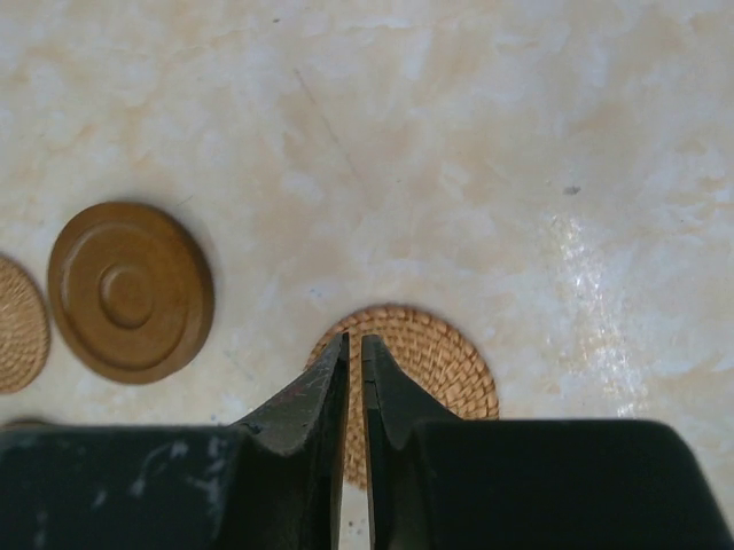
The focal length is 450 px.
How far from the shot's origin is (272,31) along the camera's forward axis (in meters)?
0.234

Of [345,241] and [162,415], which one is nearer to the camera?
[345,241]

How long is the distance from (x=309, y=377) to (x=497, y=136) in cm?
16.4

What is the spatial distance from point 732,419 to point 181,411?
0.292 m

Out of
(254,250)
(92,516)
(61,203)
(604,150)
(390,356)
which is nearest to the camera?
(92,516)

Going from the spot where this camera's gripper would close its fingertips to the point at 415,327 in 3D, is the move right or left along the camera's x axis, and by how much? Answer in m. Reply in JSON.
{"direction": "right", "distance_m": 0.029}

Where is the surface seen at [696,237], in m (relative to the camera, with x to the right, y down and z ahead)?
(0.150, -0.019, 0.202)

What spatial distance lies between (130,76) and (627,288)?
0.290 meters

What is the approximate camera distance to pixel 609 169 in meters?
0.207

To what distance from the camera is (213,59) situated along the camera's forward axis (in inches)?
9.59

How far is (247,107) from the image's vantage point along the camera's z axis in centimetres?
24.2

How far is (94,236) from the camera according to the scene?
261mm

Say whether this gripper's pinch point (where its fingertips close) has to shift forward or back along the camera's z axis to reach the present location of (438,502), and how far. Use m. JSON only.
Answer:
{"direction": "back", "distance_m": 0.108}

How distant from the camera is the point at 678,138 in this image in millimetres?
199

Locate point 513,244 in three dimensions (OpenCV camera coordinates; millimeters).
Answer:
(72, -17, 220)

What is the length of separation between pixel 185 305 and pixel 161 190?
69 mm

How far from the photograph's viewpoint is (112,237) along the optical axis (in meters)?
0.258

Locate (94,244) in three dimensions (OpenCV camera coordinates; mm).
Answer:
(-160, -20, 262)

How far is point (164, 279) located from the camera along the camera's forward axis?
0.841 ft

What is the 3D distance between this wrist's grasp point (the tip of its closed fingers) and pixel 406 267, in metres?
0.092

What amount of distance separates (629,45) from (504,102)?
58 millimetres

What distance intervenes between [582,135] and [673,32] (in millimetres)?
55

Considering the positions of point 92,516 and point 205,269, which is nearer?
point 92,516

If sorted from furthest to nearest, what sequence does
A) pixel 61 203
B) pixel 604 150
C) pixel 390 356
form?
pixel 61 203 > pixel 604 150 > pixel 390 356

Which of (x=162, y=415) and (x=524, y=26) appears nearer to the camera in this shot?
(x=524, y=26)

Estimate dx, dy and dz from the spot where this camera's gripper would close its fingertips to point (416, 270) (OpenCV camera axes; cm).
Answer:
(2.9, -2.4, 8.3)

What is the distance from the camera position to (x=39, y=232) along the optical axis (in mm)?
283
